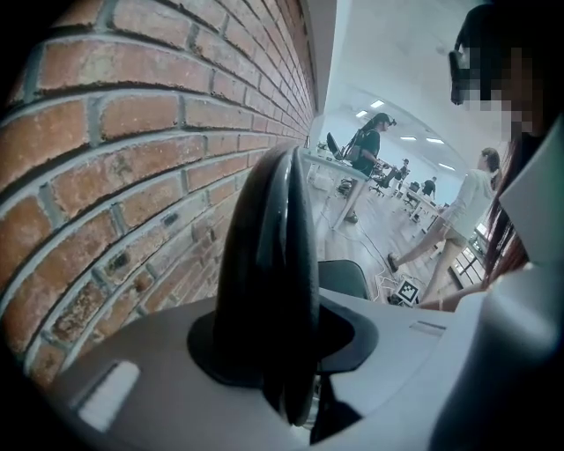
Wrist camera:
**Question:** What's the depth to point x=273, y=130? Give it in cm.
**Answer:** Point x=273, y=130 sits about 50.3cm away.

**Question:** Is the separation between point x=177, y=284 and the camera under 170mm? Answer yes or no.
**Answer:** No

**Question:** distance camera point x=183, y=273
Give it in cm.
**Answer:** Estimated at 25.9cm.

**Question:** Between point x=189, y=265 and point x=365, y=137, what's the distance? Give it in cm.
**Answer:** Approximately 194.4cm.

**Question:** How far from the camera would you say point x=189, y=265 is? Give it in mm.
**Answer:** Point x=189, y=265 sits about 274mm away.

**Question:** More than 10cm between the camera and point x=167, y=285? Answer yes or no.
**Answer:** Yes

